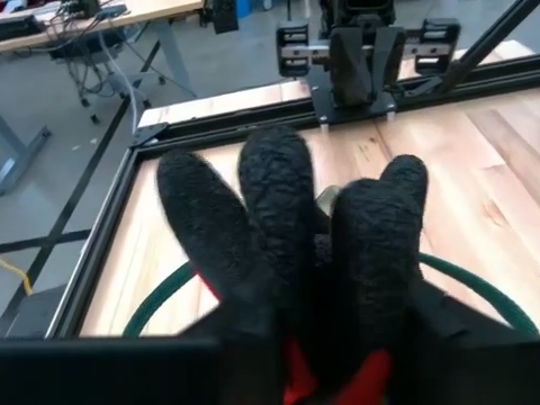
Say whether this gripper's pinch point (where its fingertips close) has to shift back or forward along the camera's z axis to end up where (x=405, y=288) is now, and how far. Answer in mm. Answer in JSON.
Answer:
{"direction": "back", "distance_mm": 35}

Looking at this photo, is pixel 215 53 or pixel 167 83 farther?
pixel 215 53

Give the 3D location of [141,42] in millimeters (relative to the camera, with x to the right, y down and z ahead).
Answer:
(-1163, -1454, 3395)

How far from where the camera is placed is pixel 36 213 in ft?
6.990

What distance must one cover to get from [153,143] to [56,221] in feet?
5.627

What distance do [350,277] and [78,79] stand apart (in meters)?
3.178

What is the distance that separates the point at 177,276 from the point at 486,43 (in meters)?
0.535

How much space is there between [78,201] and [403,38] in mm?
2167

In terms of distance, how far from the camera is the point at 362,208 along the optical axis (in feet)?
0.242

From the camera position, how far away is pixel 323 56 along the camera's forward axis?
37.8 centimetres

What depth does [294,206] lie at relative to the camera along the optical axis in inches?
3.14

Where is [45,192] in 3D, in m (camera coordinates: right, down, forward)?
(-1.338, -0.056, 2.267)

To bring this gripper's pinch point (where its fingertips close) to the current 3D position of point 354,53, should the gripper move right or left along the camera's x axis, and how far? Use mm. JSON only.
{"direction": "right", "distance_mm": 62}

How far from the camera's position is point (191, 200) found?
0.096 m

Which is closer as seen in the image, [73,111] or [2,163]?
[2,163]

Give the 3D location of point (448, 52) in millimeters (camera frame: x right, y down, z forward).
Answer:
(183, -154, 361)

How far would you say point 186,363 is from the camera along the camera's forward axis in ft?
0.119

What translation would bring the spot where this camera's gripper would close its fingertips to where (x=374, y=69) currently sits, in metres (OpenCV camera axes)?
(0.080, -0.145, 0.227)

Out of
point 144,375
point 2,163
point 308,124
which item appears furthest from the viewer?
point 2,163

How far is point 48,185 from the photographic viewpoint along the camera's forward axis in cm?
232.5

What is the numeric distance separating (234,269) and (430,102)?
0.574 metres

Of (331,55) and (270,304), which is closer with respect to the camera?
(270,304)

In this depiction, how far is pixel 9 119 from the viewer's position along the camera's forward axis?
10.235 ft

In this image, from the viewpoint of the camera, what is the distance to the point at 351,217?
0.244 feet

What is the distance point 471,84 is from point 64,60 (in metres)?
2.710

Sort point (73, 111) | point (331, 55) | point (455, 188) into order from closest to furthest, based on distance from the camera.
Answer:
point (331, 55) < point (455, 188) < point (73, 111)

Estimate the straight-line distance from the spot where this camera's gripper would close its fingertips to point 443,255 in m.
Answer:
0.309
